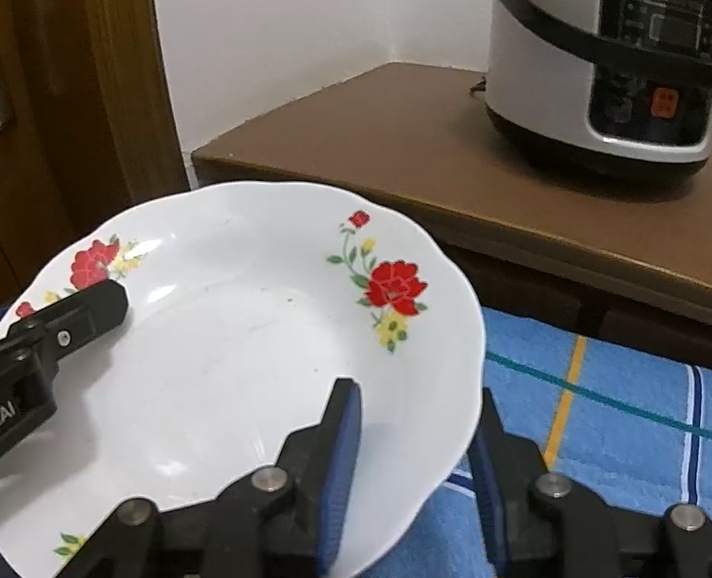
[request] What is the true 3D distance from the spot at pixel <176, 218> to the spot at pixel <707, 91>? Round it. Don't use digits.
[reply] thirty-five centimetres
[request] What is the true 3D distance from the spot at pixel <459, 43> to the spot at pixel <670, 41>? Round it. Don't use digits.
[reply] forty-three centimetres
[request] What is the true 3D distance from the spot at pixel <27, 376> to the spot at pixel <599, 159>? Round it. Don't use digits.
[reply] thirty-four centimetres
